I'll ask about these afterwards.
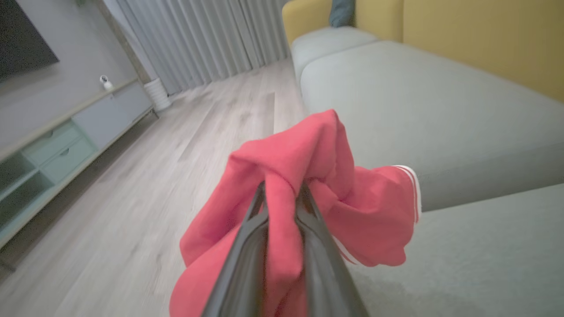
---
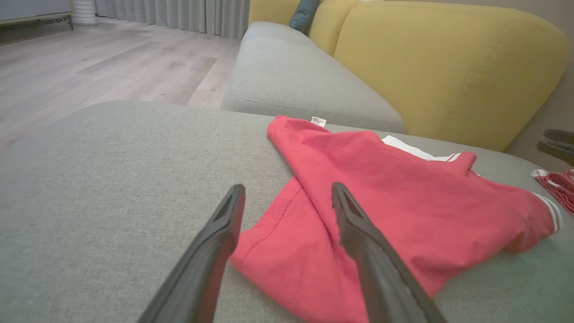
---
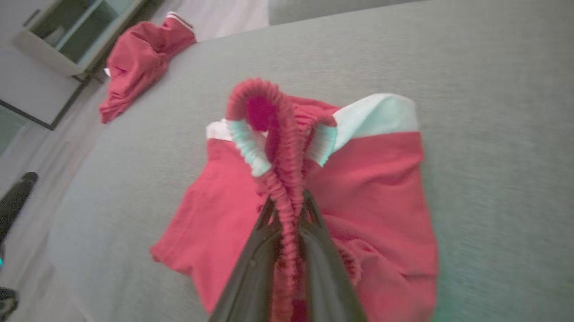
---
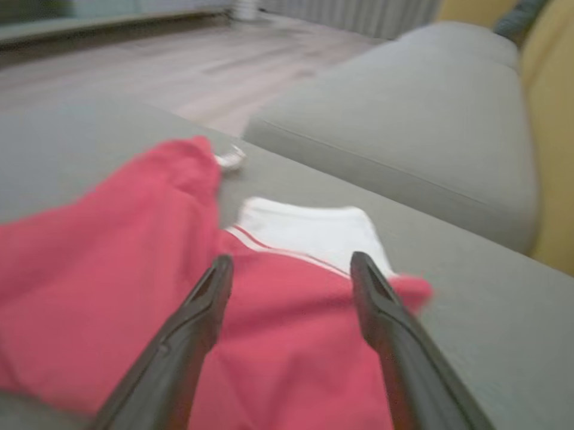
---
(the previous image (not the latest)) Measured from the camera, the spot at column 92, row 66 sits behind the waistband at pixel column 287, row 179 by 1.54 meters.
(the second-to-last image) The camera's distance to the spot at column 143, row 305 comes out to 0.22 meters.
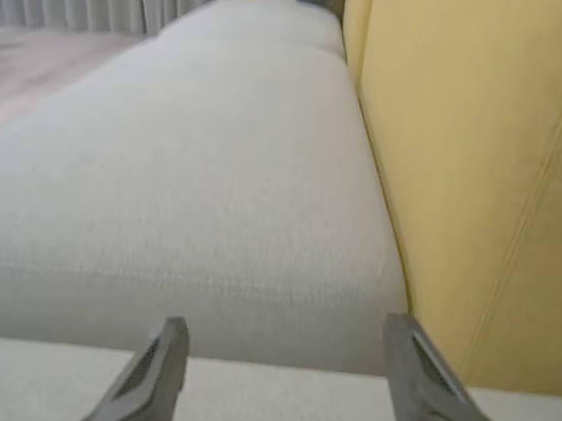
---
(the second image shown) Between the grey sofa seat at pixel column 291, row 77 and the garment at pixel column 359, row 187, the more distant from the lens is the grey sofa seat.
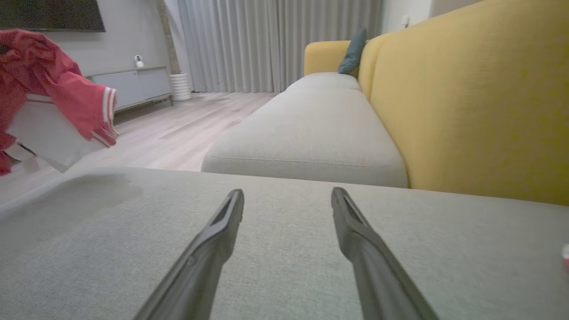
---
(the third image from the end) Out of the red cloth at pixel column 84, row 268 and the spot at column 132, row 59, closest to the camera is the red cloth at pixel column 84, row 268.
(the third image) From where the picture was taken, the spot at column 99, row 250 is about 0.28 meters away.
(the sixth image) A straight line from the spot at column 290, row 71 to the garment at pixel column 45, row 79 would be 3.59 meters long.
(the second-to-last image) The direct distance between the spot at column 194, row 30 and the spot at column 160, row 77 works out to 0.62 meters.
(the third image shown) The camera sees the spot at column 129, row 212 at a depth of 0.28 meters.
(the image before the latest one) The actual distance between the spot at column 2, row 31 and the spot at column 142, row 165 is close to 3.42 meters.
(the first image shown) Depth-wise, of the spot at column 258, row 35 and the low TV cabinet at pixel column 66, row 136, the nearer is the low TV cabinet at pixel column 66, row 136.
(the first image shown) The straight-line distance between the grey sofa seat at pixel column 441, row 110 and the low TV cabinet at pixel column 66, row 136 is 2.26 meters.
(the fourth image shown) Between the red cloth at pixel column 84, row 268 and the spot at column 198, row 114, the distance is 1.28 meters.
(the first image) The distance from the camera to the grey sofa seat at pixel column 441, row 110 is 0.51 meters.
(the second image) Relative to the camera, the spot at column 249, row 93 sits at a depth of 0.59 meters.
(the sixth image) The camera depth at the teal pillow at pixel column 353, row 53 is 2.04 meters.
